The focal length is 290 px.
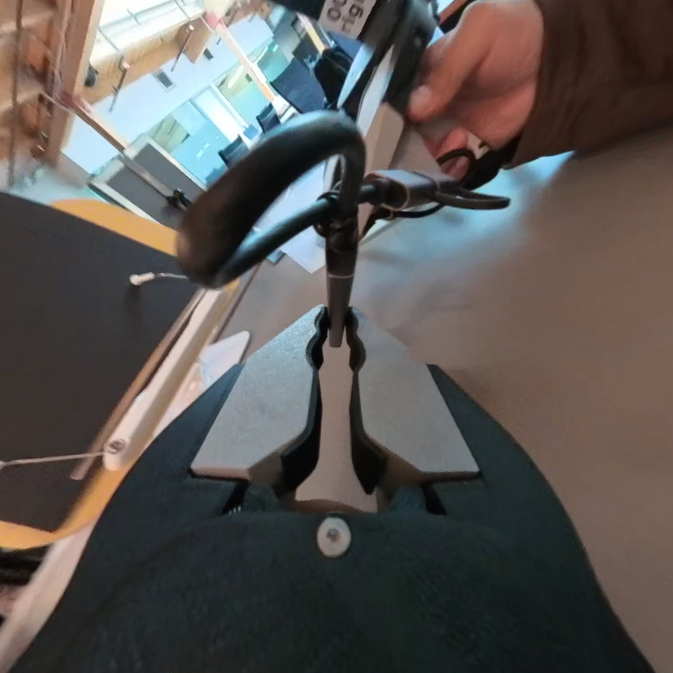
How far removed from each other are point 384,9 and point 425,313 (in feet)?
0.641

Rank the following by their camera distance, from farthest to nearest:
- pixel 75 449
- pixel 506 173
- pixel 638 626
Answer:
1. pixel 506 173
2. pixel 75 449
3. pixel 638 626

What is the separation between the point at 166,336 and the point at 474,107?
13.33 inches

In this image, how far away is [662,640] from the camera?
0.299ft

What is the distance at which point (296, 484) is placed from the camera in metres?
0.075

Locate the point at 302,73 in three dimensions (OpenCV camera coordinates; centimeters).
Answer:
(-22.8, -178.5, 196.3)

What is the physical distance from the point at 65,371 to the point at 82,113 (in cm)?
673.7

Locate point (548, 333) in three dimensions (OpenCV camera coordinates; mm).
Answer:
(122, -2, 166)

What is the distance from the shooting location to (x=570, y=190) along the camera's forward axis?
0.700 feet

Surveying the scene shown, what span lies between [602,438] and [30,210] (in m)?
0.552

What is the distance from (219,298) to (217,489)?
0.317m

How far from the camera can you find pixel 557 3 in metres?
0.162

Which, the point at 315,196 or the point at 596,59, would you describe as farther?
the point at 315,196

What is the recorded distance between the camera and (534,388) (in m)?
0.155

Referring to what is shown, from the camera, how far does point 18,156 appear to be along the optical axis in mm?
4939

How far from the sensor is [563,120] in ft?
0.601

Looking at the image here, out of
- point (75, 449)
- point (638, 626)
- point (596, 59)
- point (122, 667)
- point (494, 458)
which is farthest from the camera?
point (75, 449)

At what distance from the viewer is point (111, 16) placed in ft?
14.345

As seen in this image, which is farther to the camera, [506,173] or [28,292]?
[28,292]

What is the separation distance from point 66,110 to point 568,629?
726.3 cm

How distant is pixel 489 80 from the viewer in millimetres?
177

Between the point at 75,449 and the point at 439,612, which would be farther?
the point at 75,449

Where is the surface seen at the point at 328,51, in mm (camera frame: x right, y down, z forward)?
(-40, -1562, 1583)
